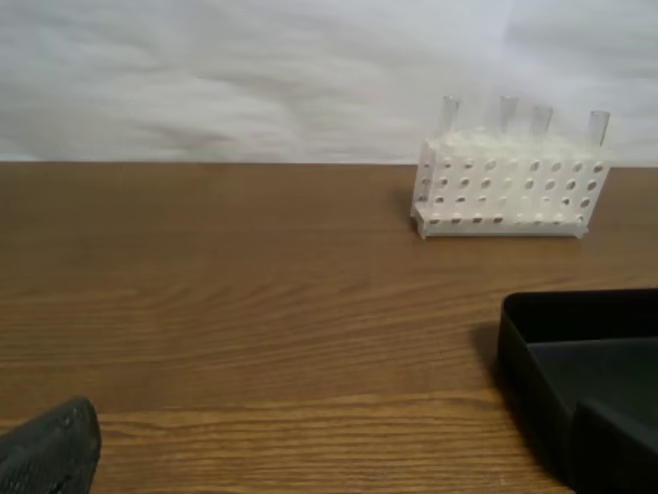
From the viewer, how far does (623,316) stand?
35.2cm

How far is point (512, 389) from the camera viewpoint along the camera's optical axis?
0.319 meters

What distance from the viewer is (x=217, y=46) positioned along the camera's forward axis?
54.0 cm

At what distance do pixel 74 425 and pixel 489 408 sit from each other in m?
0.272

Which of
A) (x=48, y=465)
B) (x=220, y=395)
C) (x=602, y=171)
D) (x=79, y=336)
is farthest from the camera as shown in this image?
(x=602, y=171)

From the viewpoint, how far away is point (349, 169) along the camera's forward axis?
24.13 inches

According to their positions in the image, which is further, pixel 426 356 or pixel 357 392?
pixel 426 356

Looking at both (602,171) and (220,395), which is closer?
(220,395)

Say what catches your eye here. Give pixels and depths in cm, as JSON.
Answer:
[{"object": "test tubes", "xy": [509, 116], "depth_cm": 61.9}]

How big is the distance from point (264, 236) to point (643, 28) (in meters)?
0.525

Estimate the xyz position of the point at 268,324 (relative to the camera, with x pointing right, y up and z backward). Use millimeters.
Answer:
(-45, -58, -361)

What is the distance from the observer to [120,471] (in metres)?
0.256

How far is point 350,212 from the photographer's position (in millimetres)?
517

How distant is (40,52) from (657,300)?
2.089 feet

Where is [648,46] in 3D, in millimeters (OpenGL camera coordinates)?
(397, 248, -590)

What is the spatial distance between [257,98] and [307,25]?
0.101 meters

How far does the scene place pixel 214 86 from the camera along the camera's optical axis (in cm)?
56.4

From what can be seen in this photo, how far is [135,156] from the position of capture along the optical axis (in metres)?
0.600
